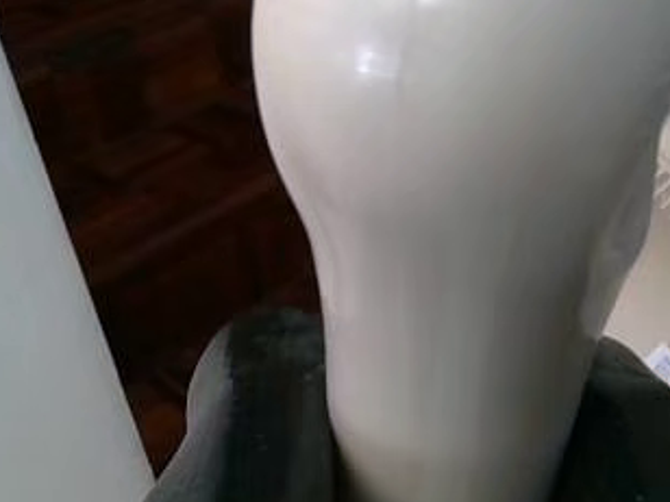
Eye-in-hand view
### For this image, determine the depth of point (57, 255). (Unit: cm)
57.5 centimeters

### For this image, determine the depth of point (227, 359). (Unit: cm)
8.0 centimeters

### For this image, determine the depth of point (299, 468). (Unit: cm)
6.6 centimeters

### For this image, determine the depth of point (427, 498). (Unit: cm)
7.1 centimeters

